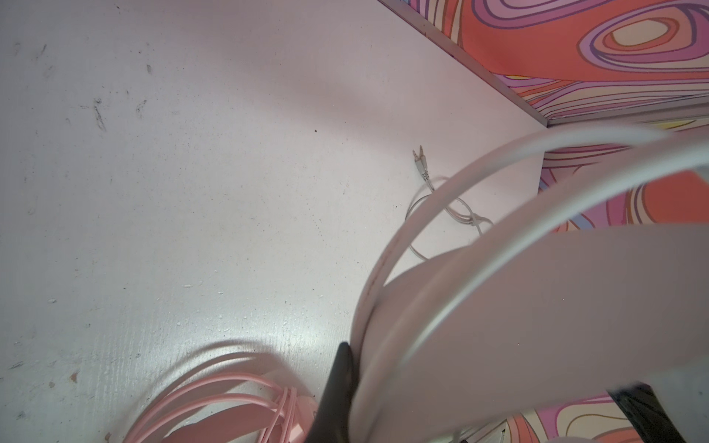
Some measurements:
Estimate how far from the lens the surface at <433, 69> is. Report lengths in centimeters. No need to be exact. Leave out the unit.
38
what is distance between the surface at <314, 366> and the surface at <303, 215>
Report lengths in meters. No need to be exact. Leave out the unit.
0.19
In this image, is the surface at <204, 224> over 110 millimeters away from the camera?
Yes.
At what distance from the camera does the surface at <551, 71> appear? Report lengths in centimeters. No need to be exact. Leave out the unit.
47
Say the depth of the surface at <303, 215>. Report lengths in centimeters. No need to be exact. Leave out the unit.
29
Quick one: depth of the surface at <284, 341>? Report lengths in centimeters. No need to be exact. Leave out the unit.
30
